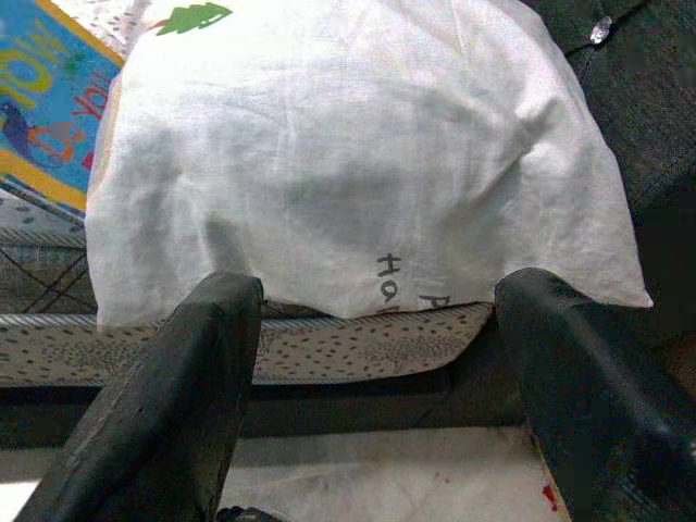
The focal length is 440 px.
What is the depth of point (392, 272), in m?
0.305
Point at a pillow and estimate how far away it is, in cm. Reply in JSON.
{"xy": [359, 153], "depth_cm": 25.8}
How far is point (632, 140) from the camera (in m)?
0.289
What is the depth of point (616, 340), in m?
0.068
